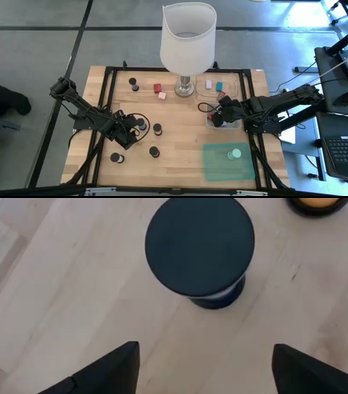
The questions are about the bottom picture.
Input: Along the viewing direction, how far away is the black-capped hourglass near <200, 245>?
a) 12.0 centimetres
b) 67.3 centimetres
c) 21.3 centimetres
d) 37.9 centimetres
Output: a
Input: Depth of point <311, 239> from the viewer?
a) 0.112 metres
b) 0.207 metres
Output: b
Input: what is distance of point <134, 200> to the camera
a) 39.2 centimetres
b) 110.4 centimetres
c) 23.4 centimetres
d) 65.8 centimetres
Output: c
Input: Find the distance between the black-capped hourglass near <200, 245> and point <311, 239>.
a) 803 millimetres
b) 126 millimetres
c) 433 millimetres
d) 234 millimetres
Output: b
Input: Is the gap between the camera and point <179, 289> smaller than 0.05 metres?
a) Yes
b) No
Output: b
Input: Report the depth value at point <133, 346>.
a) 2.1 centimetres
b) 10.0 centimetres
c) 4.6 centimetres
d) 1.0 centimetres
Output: b
